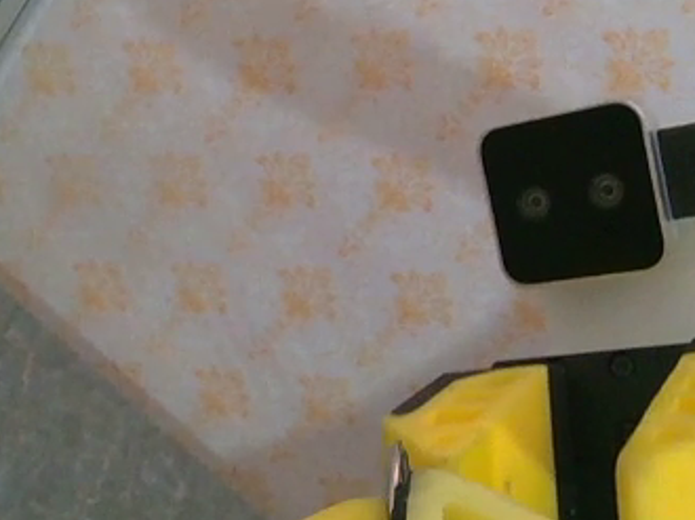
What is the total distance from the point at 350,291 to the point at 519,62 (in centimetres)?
22.5

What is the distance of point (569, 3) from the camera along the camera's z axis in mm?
573

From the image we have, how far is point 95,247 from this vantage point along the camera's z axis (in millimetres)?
725

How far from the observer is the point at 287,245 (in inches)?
26.72

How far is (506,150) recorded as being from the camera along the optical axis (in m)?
0.207

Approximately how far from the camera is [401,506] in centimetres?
8.0

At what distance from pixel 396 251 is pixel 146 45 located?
0.260m

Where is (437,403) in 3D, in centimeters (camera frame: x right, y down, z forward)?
(1.8, 2.8, 16.2)

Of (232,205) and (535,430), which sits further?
(232,205)

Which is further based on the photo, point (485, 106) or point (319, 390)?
point (319, 390)

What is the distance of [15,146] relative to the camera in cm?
71.9

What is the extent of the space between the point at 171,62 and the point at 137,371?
27.4 cm

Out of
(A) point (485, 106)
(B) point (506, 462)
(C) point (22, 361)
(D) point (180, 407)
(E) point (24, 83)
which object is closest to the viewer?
(B) point (506, 462)

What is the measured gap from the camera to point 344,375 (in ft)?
2.287

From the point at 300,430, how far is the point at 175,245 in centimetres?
19.0

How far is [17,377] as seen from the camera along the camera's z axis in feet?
2.103

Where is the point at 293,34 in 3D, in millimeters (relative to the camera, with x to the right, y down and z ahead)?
(-41, -173, 630)

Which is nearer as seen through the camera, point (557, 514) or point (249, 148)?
point (557, 514)

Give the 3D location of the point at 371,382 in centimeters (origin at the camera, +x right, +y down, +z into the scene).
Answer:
(2.1, 10.0, 69.2)

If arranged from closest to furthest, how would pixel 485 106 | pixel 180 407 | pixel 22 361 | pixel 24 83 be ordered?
pixel 485 106, pixel 22 361, pixel 24 83, pixel 180 407

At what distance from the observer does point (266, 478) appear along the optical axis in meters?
0.743

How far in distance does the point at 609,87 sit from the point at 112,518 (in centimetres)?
46.7

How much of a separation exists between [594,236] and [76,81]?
582mm
